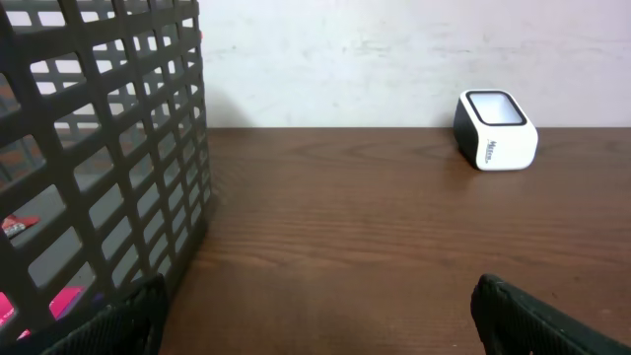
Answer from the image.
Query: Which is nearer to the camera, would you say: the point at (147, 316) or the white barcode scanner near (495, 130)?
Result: For the point at (147, 316) versus the white barcode scanner near (495, 130), closer to the camera is the point at (147, 316).
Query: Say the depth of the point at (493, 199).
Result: Seen from the camera, the point at (493, 199) lies at a depth of 412mm.
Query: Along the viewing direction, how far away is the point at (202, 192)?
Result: Looking through the camera, the point at (202, 192) is about 347mm away.
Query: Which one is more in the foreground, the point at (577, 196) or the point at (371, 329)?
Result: Between the point at (577, 196) and the point at (371, 329), the lens is nearest to the point at (371, 329).
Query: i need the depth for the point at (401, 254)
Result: The camera sees the point at (401, 254) at a depth of 333mm.
